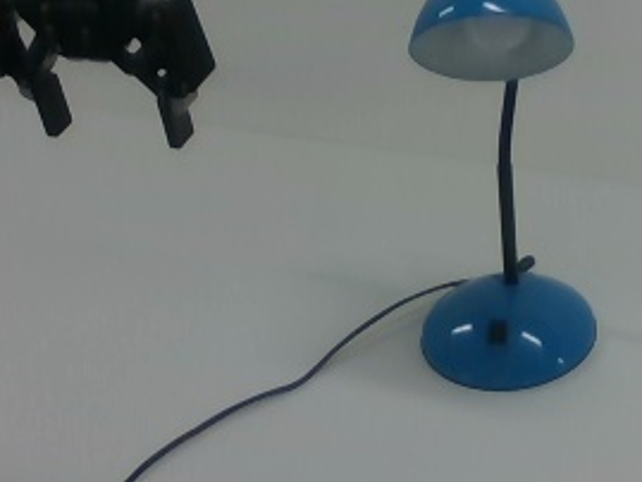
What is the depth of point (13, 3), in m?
0.884
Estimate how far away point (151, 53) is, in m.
0.873
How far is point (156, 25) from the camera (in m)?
0.842
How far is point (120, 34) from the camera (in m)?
0.859
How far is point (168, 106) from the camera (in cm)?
88.2
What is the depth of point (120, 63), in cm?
86.4
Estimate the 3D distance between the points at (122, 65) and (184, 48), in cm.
4.2
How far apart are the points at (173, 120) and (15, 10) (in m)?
0.117
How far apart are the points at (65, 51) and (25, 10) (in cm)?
3.4
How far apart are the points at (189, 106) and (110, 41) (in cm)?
6.5
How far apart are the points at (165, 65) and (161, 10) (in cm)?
5.8
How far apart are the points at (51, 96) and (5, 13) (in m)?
0.063
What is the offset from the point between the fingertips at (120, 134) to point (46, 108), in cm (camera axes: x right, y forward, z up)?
-4.7, -0.2, 1.7
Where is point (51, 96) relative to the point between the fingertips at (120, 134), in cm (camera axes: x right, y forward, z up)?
-4.5, 0.1, 2.5
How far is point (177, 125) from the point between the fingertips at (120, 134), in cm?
5.3
